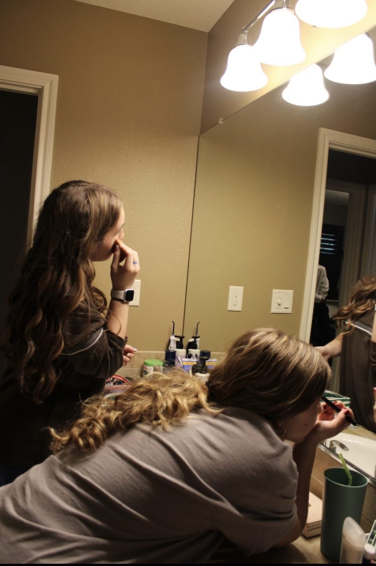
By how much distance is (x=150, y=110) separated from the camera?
1.96 metres

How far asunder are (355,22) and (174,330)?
1.38m

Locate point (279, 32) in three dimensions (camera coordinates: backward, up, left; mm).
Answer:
(-1275, 729, -267)

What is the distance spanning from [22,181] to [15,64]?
1140 millimetres

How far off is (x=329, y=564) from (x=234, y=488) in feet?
0.74

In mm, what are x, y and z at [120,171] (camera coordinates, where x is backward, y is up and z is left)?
(-1928, 488, 297)

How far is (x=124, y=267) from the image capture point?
125 cm

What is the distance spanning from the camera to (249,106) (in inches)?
65.3

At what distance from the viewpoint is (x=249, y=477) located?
71 centimetres

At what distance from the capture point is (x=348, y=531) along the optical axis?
784mm

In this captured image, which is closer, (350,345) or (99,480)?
(99,480)

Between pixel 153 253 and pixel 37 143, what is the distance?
0.67 meters

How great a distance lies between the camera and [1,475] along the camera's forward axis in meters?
1.03

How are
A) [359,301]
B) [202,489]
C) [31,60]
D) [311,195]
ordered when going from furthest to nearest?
[31,60]
[311,195]
[359,301]
[202,489]

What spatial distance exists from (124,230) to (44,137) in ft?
1.65

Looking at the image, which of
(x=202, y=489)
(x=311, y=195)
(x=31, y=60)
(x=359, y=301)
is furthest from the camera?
(x=31, y=60)

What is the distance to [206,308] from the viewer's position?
185 centimetres

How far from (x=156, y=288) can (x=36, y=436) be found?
1067 millimetres

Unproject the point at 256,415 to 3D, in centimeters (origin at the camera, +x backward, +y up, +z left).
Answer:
(-78, -23, -12)

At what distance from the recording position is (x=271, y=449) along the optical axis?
740 mm

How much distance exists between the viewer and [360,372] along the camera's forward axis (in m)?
1.02

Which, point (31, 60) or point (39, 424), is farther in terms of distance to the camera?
point (31, 60)

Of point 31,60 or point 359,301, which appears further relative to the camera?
point 31,60
